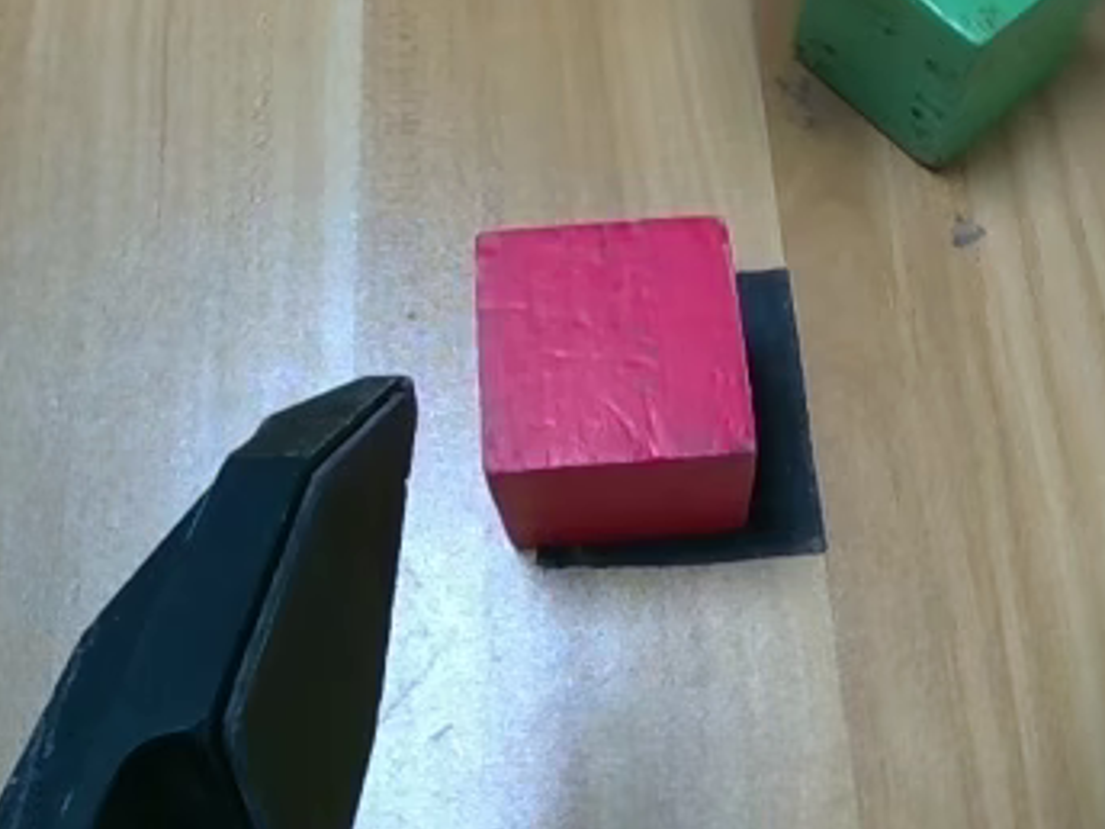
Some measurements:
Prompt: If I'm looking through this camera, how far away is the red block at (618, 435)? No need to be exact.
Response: 18cm.

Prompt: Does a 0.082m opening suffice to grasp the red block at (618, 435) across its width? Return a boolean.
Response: True

